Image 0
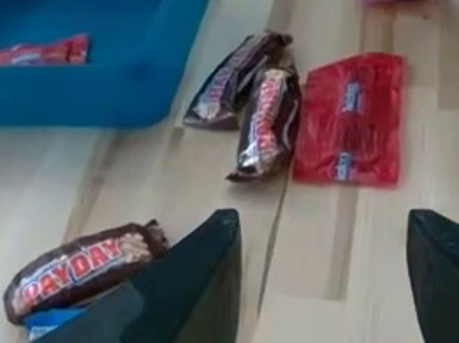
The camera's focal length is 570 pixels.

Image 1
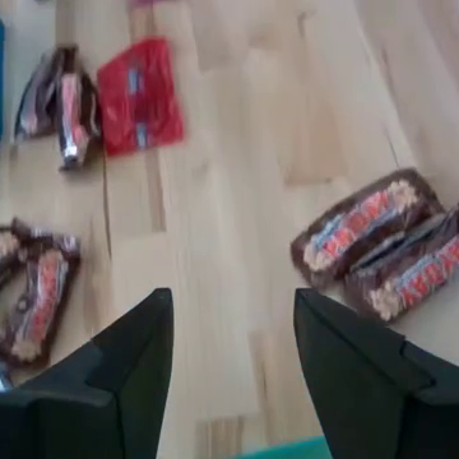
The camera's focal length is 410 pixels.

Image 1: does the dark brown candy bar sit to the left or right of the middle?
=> right
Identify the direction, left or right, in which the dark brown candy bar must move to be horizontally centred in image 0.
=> right
